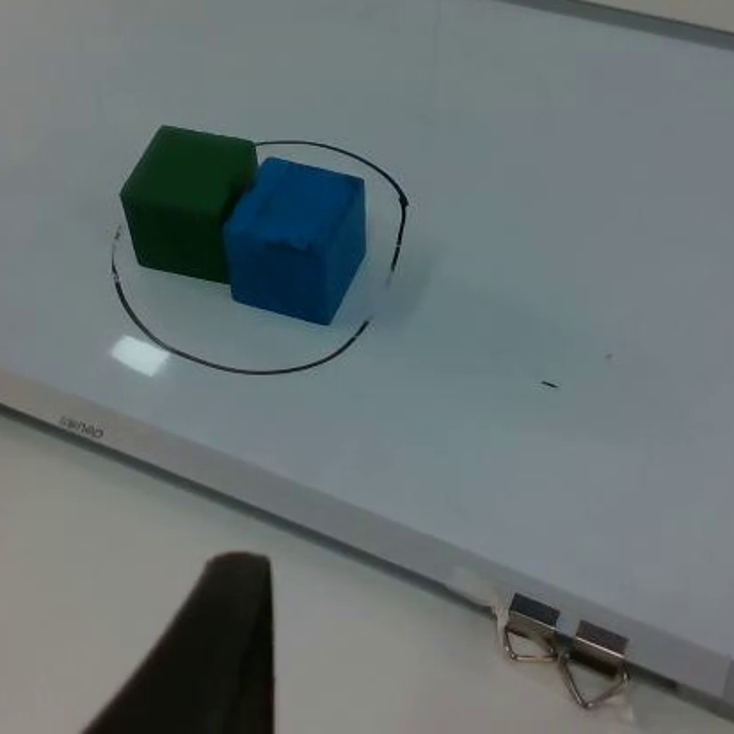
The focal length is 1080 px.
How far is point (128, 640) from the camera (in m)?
0.403
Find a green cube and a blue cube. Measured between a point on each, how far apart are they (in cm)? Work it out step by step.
Green cube: pixel (191, 175), depth: about 48.7 cm
Blue cube: pixel (297, 226), depth: about 46.1 cm
Difference across the image: about 5.5 cm
Depth difference = 48.7 - 46.1 = 2.6 cm
Total distance = sqrt(difference across the image^2 + depth difference^2) = sqrt(5.5^2 + 2.6^2) = 6.1 cm
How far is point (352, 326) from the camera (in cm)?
49.0
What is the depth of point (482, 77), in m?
0.605
